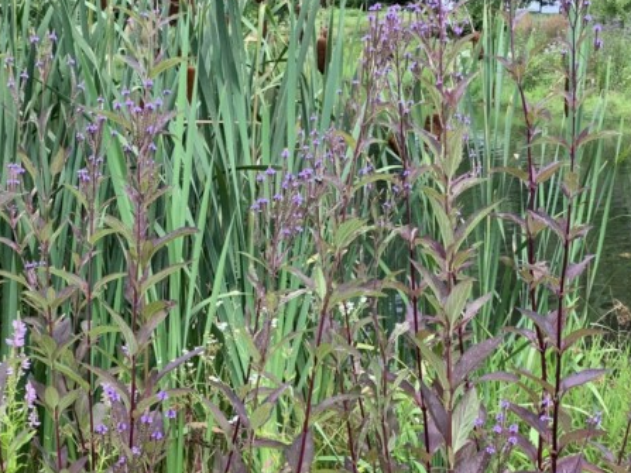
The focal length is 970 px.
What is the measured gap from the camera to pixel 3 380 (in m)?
1.25

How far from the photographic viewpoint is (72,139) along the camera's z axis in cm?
279

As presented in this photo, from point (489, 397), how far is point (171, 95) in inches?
58.2

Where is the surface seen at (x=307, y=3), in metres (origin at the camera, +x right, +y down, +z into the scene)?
(-0.03, -0.72, 3.11)

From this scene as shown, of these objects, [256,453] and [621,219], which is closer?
[256,453]

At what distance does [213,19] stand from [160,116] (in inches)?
64.7

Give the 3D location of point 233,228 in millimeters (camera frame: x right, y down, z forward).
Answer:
(-247, -23, 2910)

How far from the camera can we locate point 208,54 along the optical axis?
3150mm

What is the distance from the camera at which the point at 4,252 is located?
2.83 metres

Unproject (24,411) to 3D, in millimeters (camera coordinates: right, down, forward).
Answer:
(-676, 406, 2202)

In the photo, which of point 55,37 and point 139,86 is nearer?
point 139,86

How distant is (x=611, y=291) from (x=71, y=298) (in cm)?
506

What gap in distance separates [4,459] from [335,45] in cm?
204

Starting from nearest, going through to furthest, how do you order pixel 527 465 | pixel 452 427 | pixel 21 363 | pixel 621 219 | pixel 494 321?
pixel 452 427, pixel 21 363, pixel 527 465, pixel 494 321, pixel 621 219

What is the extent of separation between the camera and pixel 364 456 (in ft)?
6.37

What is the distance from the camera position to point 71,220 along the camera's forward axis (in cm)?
258

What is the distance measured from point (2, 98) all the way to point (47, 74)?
14 cm

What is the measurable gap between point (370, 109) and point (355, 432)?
31.1 inches

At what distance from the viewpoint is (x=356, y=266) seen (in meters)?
3.08

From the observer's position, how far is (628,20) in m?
19.0

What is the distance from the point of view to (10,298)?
2.55m

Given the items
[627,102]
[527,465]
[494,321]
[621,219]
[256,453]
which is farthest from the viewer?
[627,102]
